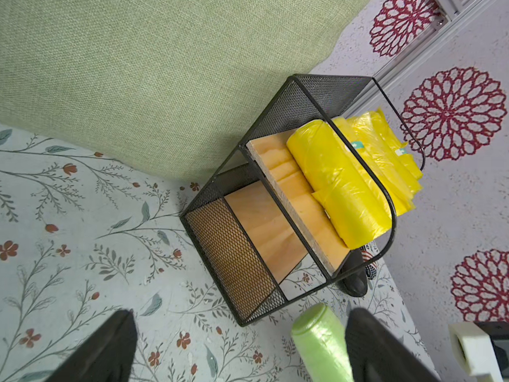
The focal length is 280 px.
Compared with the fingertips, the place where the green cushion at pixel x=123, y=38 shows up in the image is higher.
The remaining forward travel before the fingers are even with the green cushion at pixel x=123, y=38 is 193 millimetres.
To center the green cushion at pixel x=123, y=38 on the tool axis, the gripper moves 105 millimetres left and 74 millimetres up.
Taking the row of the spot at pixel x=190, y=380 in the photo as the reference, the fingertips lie above it.
